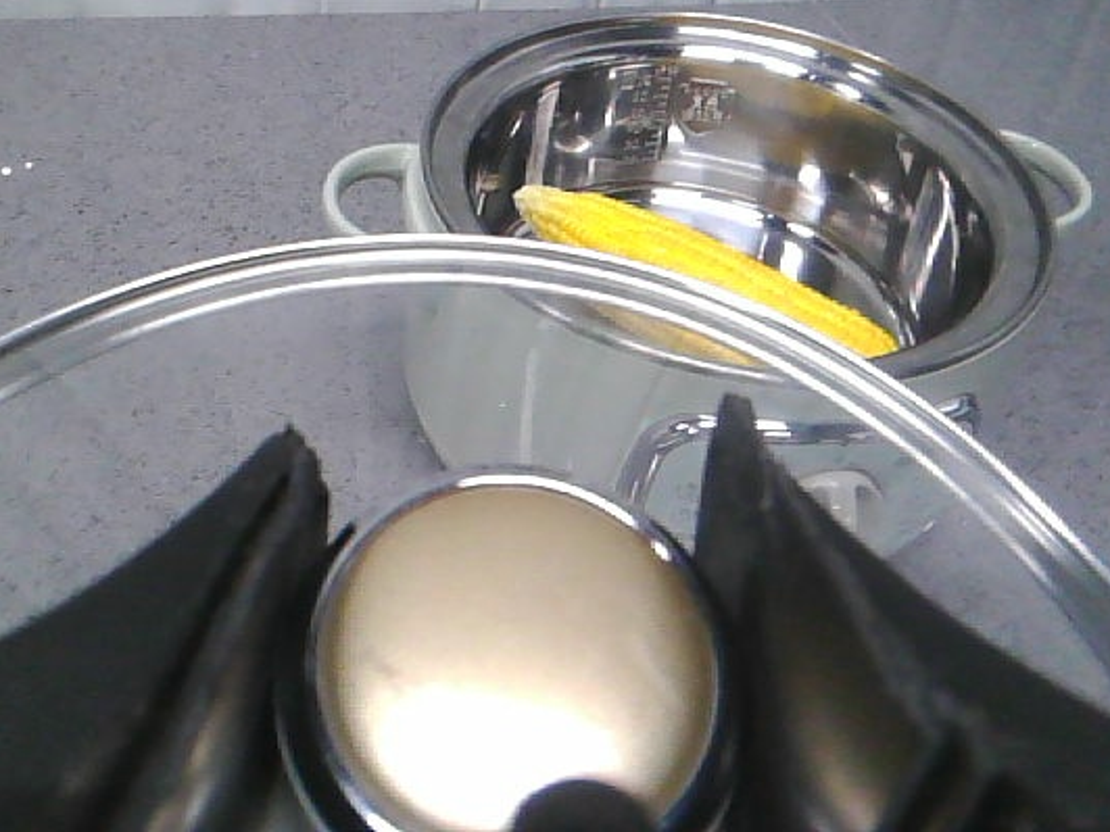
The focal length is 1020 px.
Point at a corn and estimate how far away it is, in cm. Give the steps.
Position in the image: (599, 222)
Edge pixels: (516, 195), (885, 329)
Size in the image = √((885 − 516)² + (329 − 195)²) = 393 px
True size ≈ 16.4 cm
Depth = focal length × true size / size in the image = 1020 × 16.4 / 393 = 42.6 cm
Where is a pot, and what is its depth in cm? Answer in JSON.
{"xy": [775, 138], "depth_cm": 48.2}
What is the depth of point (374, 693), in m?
0.09
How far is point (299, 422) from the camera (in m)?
0.45
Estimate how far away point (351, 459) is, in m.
0.43
